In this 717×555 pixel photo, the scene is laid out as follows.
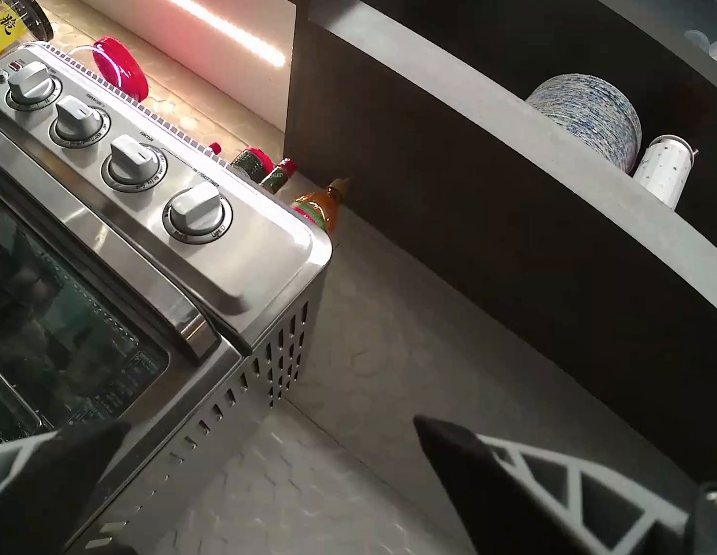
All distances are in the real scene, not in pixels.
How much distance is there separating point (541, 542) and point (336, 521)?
612 millimetres

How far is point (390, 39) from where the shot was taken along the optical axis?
0.578m

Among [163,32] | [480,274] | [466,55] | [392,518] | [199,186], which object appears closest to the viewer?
[199,186]

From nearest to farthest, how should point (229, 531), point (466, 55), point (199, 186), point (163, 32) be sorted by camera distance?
point (199, 186) → point (229, 531) → point (163, 32) → point (466, 55)

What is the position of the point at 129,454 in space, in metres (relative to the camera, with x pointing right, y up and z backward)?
(-0.137, -0.109, -0.265)

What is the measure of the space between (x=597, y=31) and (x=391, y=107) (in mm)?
407

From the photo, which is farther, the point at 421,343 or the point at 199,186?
the point at 421,343

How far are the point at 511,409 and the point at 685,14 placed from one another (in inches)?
56.42

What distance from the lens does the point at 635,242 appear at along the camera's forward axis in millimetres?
523

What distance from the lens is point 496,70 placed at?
904mm

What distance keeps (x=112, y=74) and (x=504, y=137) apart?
2.003 feet

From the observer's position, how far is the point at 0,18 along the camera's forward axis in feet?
2.013

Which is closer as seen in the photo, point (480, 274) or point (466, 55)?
point (480, 274)

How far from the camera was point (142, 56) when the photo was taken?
886 millimetres

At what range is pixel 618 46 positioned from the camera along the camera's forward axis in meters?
0.741

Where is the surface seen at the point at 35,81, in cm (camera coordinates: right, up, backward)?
(-27.1, 17.3, -35.8)

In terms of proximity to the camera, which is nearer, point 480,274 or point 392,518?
point 392,518

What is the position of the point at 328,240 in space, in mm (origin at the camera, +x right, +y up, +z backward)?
(-21, 29, -362)

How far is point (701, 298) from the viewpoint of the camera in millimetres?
512

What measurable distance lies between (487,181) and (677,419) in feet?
1.425

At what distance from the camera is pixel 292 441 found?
642mm

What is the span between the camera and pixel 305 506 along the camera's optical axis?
612 mm

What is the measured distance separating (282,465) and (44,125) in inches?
19.67
